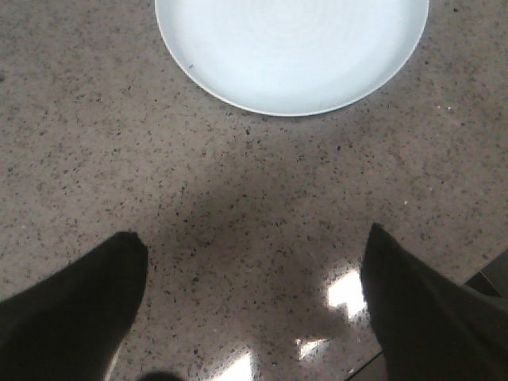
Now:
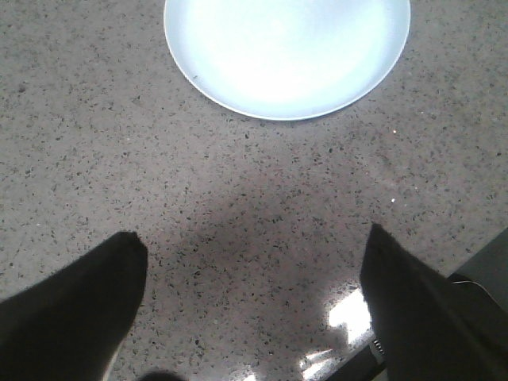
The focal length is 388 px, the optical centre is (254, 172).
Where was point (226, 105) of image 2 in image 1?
[224, 99]
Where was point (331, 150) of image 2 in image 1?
[339, 147]
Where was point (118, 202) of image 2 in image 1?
[109, 203]
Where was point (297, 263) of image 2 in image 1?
[302, 270]
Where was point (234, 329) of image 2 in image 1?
[235, 340]
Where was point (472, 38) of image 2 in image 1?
[495, 24]
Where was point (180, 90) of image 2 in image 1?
[174, 81]
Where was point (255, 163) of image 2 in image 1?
[257, 162]
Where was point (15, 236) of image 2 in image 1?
out of view
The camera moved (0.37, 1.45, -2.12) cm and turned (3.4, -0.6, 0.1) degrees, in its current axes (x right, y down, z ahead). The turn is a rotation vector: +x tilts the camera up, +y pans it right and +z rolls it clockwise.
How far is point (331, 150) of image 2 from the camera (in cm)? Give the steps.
Same point in image 1: (339, 147)
Lens distortion: small
Without the rotation = (339, 147) rotated by (-3.4, 0.6, -0.1) degrees = (343, 170)
Shift in y = 170 - 150 = 20 px
Pixels from centre = 170 - 172 = -2 px
Depth = (focal length * move down - pixels from centre * move ahead) / shift = (388 * 1.45 - (-2) * (-2.12)) / 20 = (562.6 - 4.24) / 20 = 558.36 / 20 = 27.9 cm
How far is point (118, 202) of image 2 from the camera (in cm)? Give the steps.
Same point in image 1: (109, 203)
Lens distortion: small
Without the rotation = (109, 203) rotated by (-3.4, 0.6, -0.1) degrees = (113, 226)
Shift in y = 226 - 202 = 24 px
Pixels from centre = 226 - 172 = 54 px
Depth = (focal length * move down - pixels from centre * move ahead) / shift = (388 * 1.45 - 54 * (-2.12)) / 24 = (562.6 - (-114.48)) / 24 = 677.08 / 24 = 28.2 cm
